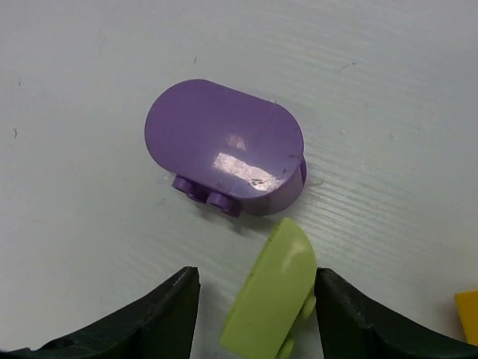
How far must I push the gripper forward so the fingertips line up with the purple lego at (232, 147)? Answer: 1.0 inches
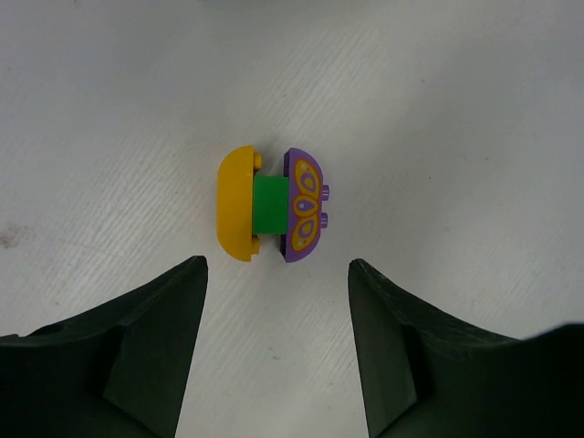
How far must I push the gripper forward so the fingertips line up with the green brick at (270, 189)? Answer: 2.2 inches
